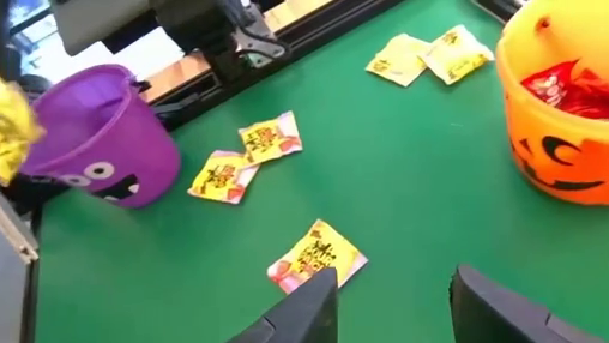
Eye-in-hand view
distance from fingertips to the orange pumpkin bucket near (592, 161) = 25 cm
